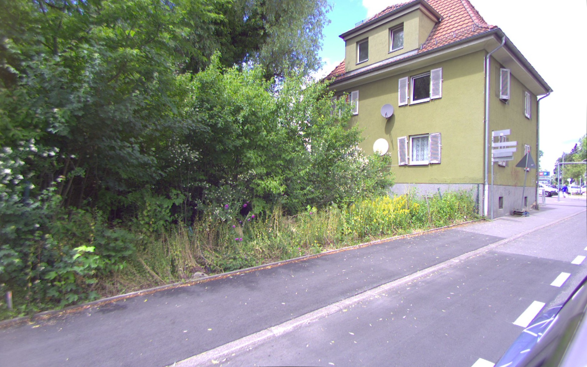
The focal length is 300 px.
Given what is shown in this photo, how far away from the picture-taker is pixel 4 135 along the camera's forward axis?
3.36m

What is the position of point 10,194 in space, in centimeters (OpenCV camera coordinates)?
(-305, 15, 331)

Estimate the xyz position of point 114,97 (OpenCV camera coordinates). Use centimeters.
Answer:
(-245, -111, 424)

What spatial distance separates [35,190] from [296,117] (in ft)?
16.4

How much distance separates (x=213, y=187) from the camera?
6.54 m

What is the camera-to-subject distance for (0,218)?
3203 mm

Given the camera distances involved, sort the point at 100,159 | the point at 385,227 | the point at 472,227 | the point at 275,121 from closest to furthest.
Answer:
the point at 100,159 < the point at 275,121 < the point at 385,227 < the point at 472,227

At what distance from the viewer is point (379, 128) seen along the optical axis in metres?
15.5

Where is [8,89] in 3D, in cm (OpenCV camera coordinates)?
(-324, -101, 350)

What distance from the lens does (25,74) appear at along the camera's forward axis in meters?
3.17

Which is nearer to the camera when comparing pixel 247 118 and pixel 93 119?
pixel 93 119

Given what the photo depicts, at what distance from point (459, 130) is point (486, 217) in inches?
139

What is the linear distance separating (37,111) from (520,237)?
1080cm

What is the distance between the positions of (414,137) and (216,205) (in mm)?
11358

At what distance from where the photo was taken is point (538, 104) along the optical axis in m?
17.5

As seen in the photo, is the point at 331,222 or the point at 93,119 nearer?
the point at 93,119

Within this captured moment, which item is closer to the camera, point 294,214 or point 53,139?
point 53,139

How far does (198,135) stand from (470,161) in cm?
1101

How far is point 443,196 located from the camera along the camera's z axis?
1073 centimetres

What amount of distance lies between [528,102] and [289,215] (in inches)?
624

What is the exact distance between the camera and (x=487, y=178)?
38.9 feet

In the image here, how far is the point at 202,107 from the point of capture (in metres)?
6.23

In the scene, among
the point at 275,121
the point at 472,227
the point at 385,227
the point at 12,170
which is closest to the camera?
the point at 12,170
